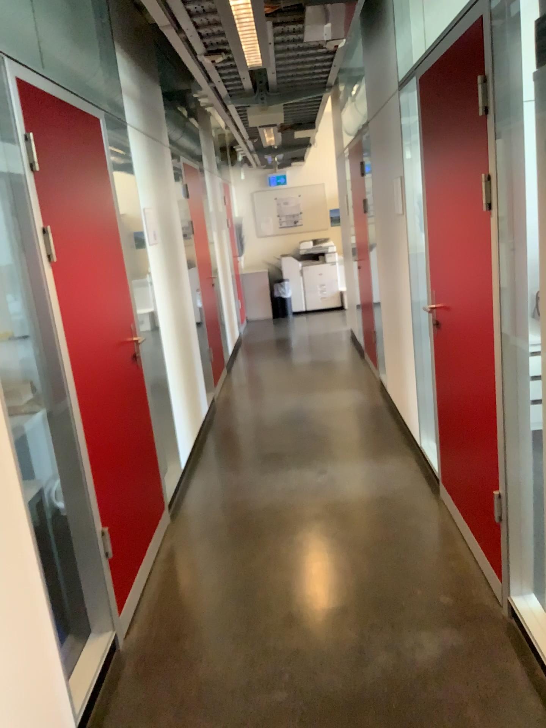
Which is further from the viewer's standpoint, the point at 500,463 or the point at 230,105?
the point at 230,105

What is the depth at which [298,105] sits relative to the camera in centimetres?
422

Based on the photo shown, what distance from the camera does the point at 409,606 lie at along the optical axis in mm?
2430

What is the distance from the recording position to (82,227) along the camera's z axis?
2500mm

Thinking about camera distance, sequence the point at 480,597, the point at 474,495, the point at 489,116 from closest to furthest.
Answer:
the point at 489,116
the point at 480,597
the point at 474,495

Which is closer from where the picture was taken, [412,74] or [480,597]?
[480,597]

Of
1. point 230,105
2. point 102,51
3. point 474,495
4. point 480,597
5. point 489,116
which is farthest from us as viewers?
point 230,105

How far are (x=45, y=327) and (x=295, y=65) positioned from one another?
6.76 ft

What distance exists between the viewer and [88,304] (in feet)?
8.24

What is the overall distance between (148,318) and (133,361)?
67 centimetres

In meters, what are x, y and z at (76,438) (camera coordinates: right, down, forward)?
(-0.69, 0.29, 2.14)

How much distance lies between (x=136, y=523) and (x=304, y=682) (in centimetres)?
113

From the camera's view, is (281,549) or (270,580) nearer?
(270,580)

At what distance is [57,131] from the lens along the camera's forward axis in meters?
2.27

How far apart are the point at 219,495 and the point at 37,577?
196 centimetres

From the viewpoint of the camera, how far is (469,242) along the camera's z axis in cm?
232

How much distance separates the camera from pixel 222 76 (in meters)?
3.29

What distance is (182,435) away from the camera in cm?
411

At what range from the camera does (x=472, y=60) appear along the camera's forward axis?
2020 mm

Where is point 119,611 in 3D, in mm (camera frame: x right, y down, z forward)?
(-634, 1063, 2537)

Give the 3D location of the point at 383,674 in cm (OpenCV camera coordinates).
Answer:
(39, 109, 210)

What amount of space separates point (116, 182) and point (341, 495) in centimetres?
209

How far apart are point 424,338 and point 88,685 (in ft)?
7.59
